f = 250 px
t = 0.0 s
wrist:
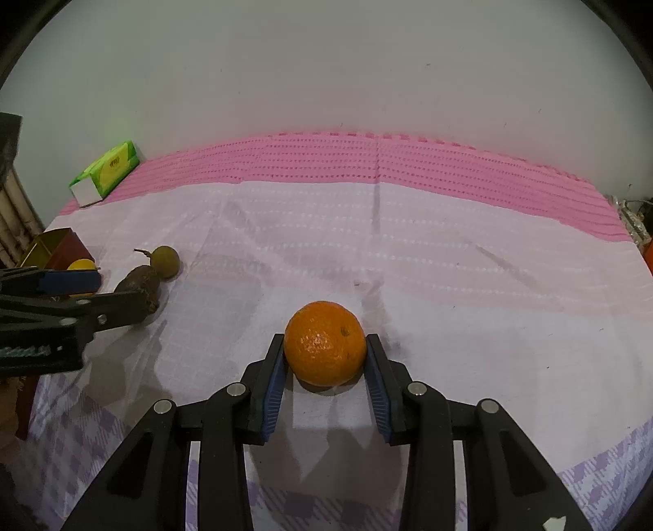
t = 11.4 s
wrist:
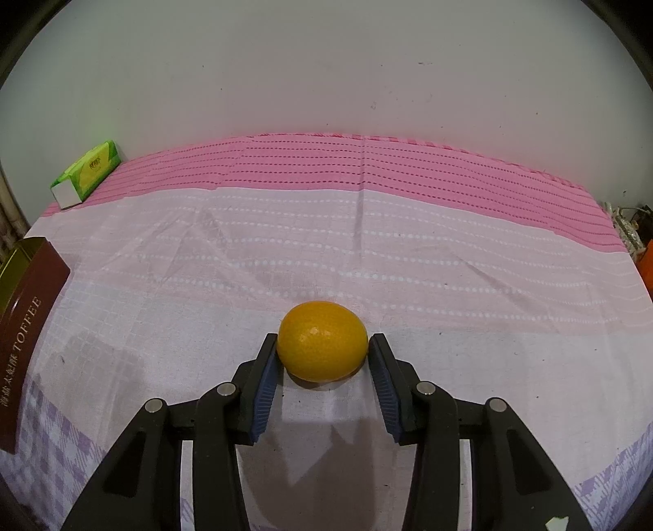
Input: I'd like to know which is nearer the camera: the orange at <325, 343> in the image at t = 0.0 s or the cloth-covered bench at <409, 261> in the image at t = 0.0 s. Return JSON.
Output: {"value": "orange"}
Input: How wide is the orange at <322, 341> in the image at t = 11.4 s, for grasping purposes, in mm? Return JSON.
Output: {"value_mm": 41}
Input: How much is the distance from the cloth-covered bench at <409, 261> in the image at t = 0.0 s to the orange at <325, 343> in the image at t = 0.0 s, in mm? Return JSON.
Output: {"value_mm": 93}
